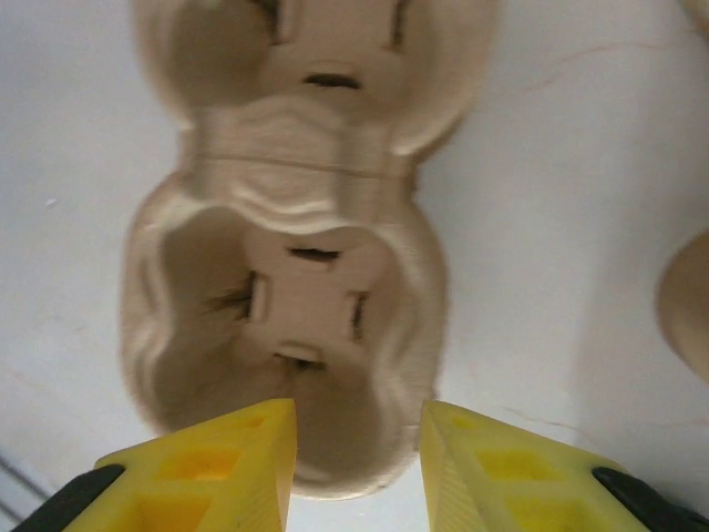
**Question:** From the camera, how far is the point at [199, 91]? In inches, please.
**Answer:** 5.3in from the camera.

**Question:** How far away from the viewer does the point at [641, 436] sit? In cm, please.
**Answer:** Roughly 19.7cm from the viewpoint.

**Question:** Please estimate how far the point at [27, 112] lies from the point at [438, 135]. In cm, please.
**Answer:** Approximately 23.8cm.

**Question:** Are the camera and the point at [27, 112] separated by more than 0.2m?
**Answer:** yes

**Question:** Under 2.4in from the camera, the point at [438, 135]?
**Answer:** no

